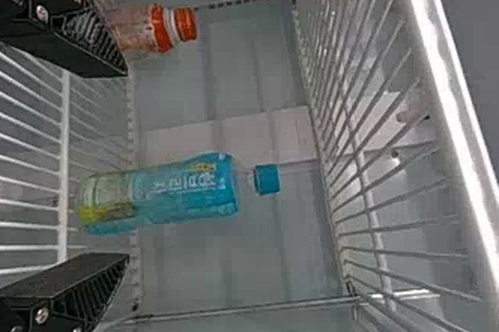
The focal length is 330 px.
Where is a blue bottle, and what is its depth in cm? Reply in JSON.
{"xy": [182, 190], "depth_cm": 31.5}
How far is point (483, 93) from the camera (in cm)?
39.6
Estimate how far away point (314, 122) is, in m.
0.478
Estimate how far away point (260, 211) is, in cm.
48.0
